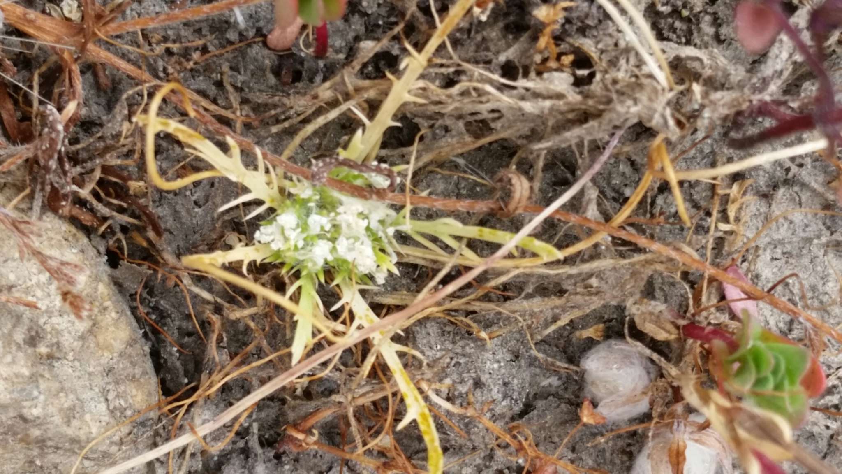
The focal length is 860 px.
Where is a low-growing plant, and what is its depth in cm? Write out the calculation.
Pixel: (322, 246)
Edge pixels: (144, 115), (440, 449)
Apparent size = sqrt((440 - 144)^2 + (449 - 115)^2) = 446 px
True size ≈ 4.9 cm
Depth = focal length * true size / apparent size = 860 * 4.9 / 446 = 9.4 cm
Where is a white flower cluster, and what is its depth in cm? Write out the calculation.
Pixel: (331, 233)
Edge pixels: (263, 223), (392, 245)
Apparent size = sqrt((392 - 263)^2 + (245 - 223)^2) = 131 px
True size ≈ 1.4 cm
Depth = focal length * true size / apparent size = 860 * 1.4 / 131 = 9.2 cm
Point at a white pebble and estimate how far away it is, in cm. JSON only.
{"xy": [618, 379], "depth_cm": 10.4}
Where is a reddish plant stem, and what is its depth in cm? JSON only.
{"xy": [709, 335], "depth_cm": 9.8}
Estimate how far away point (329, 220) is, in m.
0.09
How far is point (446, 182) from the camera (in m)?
0.10
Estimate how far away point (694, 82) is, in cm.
9.1
